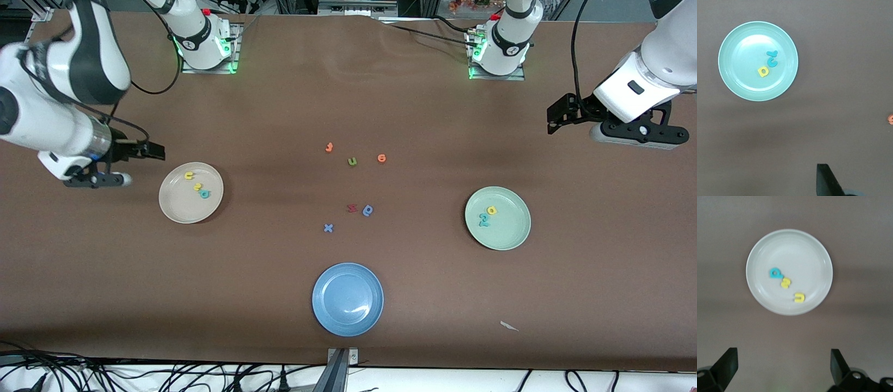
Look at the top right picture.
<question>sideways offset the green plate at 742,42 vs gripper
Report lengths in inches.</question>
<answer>Left 2.0 in</answer>
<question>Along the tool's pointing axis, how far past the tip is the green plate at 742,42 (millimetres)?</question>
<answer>403 mm</answer>
